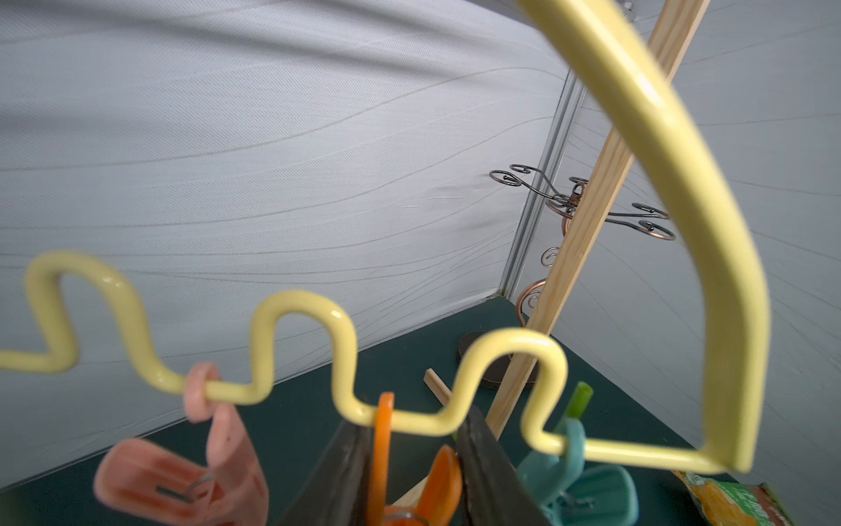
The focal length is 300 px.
* **claw alignment to the orange clothespin at <433, 502>:** Right by 5 mm, down by 3 mm
